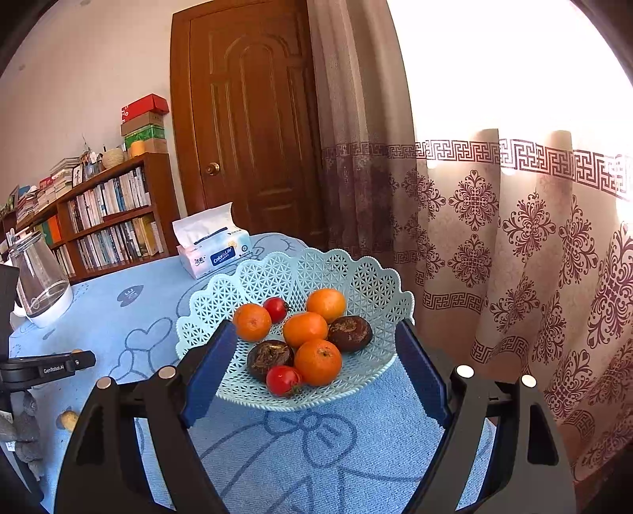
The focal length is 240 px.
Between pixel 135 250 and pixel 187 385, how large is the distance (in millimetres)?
1390

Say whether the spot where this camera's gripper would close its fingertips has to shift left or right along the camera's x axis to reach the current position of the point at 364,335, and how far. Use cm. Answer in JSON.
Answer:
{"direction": "right", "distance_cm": 4.3}

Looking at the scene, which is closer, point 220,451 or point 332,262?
point 220,451

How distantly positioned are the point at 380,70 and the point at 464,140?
441 millimetres

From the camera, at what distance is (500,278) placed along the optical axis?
339 millimetres

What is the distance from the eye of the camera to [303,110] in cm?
110.6

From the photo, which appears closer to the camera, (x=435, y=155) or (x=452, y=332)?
(x=435, y=155)

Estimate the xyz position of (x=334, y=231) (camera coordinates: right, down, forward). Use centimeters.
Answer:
(9.2, -12.0, 106.7)

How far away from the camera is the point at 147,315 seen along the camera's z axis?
29.0 cm

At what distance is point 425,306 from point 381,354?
517mm

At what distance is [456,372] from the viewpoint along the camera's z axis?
0.223 ft

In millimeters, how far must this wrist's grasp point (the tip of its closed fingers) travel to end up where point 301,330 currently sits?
85

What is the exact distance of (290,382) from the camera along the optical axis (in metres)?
0.160

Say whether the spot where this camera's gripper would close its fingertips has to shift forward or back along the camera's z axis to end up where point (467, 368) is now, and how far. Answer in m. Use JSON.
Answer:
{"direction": "back", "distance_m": 0.061}

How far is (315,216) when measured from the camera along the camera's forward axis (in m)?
1.315

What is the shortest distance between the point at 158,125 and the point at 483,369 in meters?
1.624

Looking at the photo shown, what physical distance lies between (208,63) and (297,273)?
53.82 inches

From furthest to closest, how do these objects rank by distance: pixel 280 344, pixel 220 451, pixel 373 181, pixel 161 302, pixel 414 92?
pixel 373 181 → pixel 414 92 → pixel 161 302 → pixel 280 344 → pixel 220 451

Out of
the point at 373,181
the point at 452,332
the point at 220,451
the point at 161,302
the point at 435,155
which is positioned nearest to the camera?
the point at 220,451

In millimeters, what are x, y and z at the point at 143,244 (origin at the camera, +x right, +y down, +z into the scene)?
(-915, -76, 1073)

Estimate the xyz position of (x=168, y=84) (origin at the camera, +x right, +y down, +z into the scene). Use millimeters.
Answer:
(-819, -982, 915)

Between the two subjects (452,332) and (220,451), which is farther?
(452,332)

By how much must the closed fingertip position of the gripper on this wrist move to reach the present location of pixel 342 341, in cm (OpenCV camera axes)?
(2.4, 3.5, 7.5)

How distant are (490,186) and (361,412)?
1.772ft

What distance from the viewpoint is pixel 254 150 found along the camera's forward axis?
1.156 metres

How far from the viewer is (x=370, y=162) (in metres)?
0.800

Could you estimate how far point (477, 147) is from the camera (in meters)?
0.423
